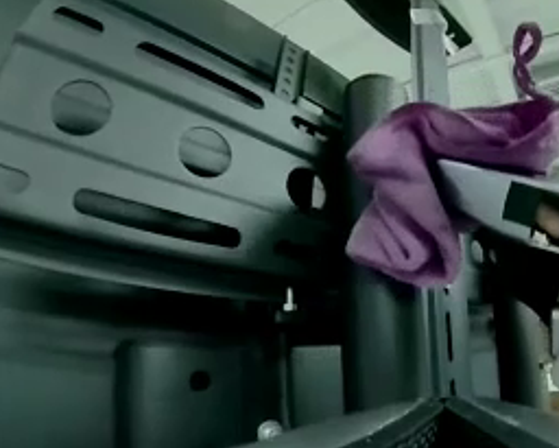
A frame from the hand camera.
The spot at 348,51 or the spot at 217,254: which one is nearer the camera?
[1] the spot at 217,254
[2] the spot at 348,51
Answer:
1
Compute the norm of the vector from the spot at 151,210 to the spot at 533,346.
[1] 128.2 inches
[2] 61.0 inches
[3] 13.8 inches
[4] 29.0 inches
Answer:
3
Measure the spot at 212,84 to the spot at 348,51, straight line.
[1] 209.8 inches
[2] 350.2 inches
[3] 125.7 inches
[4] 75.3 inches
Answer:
4
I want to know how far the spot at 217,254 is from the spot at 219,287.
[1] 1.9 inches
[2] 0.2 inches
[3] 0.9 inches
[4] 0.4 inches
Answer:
3
